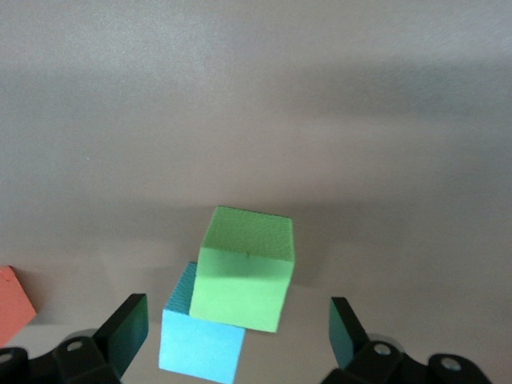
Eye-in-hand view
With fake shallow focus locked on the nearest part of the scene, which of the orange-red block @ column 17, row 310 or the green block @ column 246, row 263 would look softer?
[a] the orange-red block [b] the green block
a
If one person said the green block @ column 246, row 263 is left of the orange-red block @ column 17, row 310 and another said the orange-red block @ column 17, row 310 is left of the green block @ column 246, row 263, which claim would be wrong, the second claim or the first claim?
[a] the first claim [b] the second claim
a
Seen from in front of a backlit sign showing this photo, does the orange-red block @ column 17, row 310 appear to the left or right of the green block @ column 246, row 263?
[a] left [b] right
a
